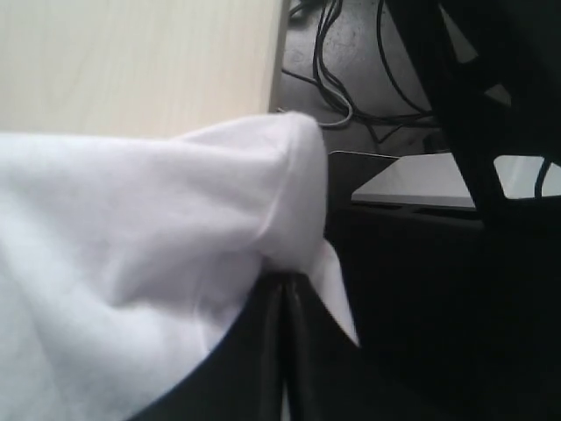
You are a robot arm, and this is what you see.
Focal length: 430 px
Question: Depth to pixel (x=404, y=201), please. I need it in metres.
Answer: approximately 0.502 metres

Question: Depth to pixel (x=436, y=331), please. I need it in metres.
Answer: approximately 0.241 metres

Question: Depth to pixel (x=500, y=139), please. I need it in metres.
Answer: approximately 0.207 metres

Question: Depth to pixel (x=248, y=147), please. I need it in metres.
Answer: approximately 0.108 metres

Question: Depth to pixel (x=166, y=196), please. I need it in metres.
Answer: approximately 0.105 metres

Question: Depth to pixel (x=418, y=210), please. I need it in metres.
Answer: approximately 0.457 metres

